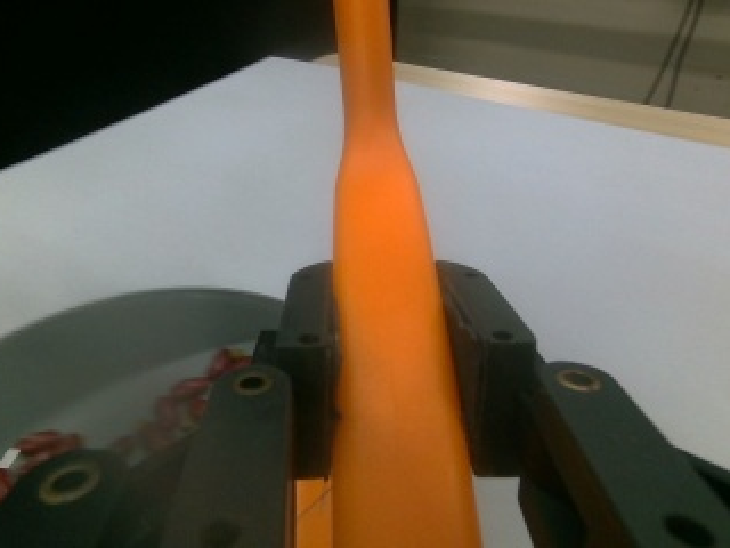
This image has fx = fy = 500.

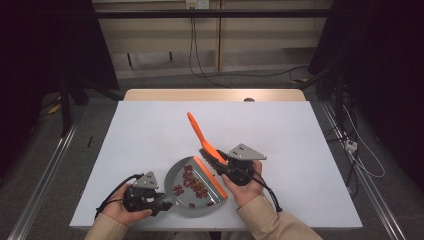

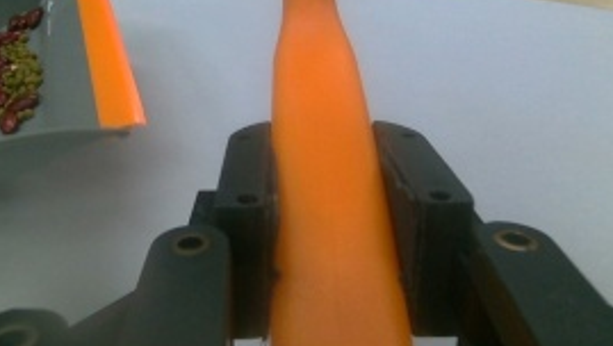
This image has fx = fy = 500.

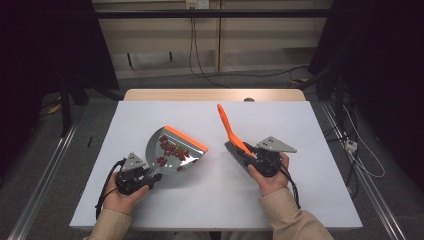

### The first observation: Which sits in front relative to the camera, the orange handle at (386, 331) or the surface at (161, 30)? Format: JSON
{"answer": "orange handle at (386, 331)"}

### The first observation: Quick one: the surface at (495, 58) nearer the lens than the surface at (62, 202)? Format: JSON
{"answer": false}

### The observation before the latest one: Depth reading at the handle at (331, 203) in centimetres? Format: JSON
{"answer_cm": 9.0}

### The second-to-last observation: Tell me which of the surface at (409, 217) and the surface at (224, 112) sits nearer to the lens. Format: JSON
{"answer": "surface at (409, 217)"}

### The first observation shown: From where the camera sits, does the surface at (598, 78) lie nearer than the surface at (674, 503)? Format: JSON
{"answer": false}

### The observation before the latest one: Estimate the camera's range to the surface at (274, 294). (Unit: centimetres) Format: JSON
{"answer_cm": 8.3}

